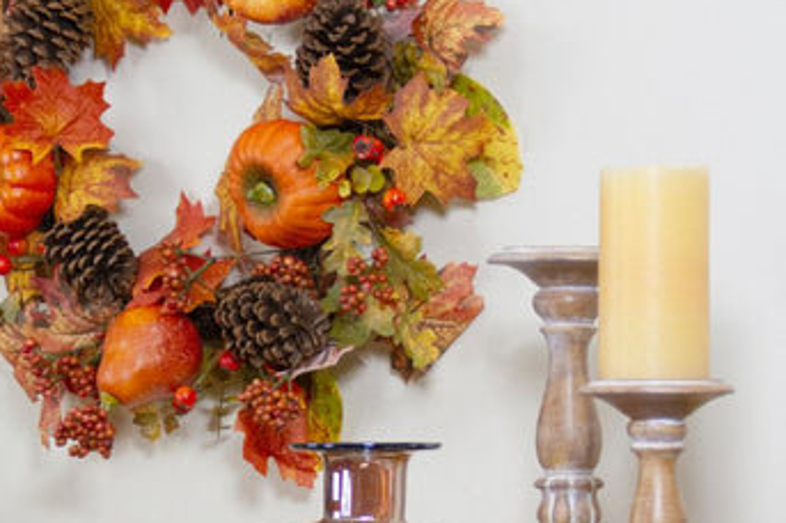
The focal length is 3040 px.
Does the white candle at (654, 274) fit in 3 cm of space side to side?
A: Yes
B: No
B
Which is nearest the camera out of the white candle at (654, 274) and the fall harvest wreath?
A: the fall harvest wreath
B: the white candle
B
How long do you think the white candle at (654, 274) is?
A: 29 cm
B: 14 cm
B
